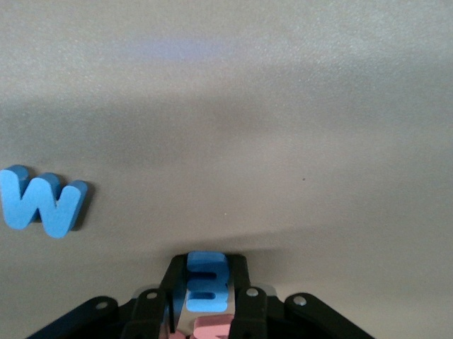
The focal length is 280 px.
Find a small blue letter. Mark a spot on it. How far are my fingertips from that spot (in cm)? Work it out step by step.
Where the fingertips would meet: at (210, 270), depth: about 16.4 cm
Small blue letter: at (206, 280), depth: about 14.7 cm
Forward = object depth - fingertip depth = 14.7 - 16.4 = -1.7 cm
Right of the fingertips: about -0.1 cm
Down from the fingertips: about 0.0 cm
Total distance = sqrt(forward^2 + right^2 + down^2) = sqrt((-1.7)^2 + (-0.1)^2 + 0.0^2) = 1.7 cm
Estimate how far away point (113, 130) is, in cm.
13.2
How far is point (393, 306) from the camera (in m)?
0.17
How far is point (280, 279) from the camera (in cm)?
16.2
